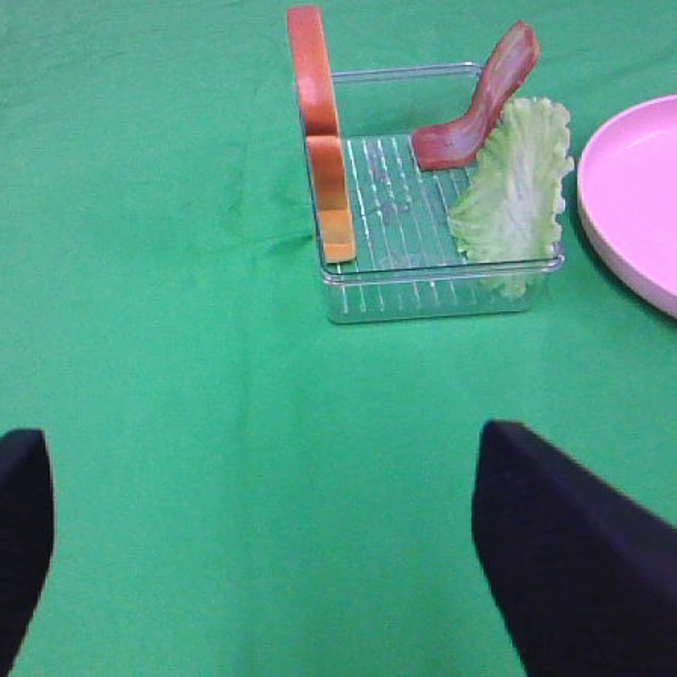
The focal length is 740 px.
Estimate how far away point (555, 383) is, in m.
0.412
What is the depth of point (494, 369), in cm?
42.0
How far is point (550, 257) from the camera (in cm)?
40.8
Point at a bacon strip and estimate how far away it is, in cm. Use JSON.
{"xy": [478, 103], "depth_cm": 51.4}
